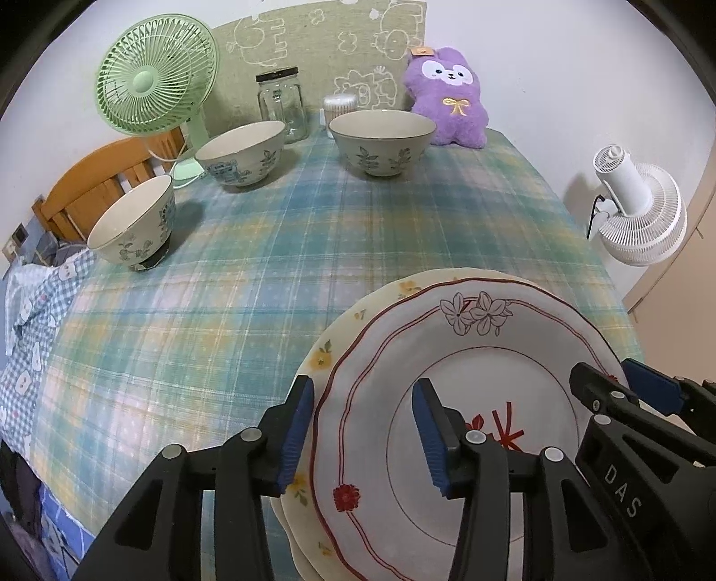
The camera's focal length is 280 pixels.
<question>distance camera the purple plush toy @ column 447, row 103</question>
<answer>32.5 cm</answer>
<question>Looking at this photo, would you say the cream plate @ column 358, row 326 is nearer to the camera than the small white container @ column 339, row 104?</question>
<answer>yes</answer>
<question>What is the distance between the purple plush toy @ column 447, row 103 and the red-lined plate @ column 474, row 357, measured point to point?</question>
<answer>40.5 cm</answer>
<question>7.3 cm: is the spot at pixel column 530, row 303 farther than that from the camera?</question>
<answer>yes</answer>
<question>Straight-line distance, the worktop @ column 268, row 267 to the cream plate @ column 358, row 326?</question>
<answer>12.7 cm</answer>
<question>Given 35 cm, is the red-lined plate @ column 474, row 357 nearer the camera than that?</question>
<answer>yes</answer>
